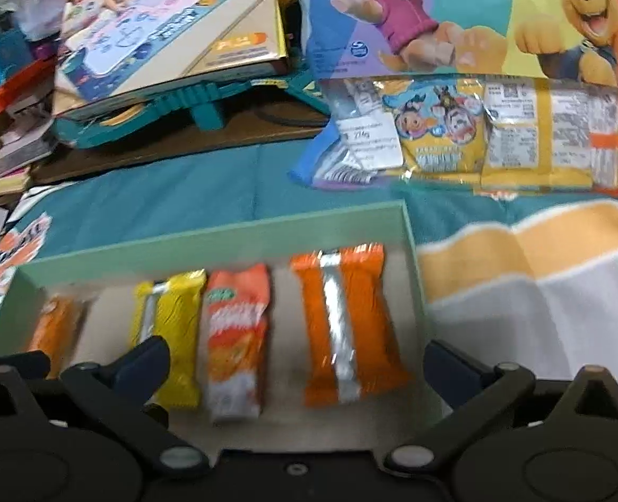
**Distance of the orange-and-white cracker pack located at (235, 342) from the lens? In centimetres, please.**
27.4

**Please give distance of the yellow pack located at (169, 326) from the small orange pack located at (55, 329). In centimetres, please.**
12.5

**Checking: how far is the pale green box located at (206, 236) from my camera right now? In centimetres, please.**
29.5

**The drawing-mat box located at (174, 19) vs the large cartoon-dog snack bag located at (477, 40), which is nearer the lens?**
large cartoon-dog snack bag

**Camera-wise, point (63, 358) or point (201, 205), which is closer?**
point (63, 358)

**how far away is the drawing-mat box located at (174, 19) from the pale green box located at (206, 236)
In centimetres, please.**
28.3

